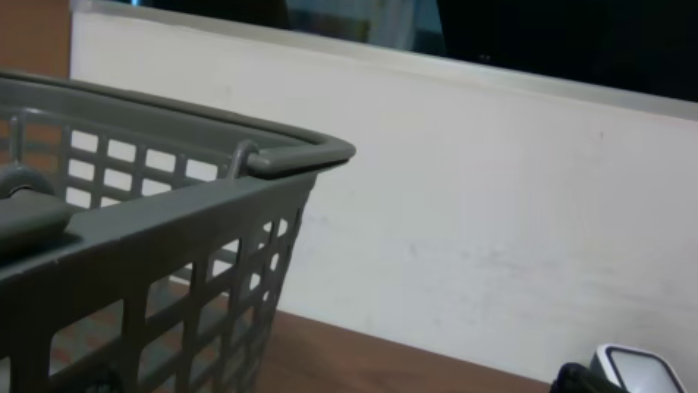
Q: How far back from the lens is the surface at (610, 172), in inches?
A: The camera is 22.2 inches from the surface at (610, 172).
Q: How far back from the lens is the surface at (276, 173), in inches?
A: The camera is 7.0 inches from the surface at (276, 173).
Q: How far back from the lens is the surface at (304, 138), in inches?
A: The camera is 12.4 inches from the surface at (304, 138).
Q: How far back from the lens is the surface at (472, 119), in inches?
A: The camera is 23.0 inches from the surface at (472, 119).
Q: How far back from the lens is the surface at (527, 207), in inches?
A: The camera is 23.1 inches from the surface at (527, 207).
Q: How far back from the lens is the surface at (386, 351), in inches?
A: The camera is 24.2 inches from the surface at (386, 351).
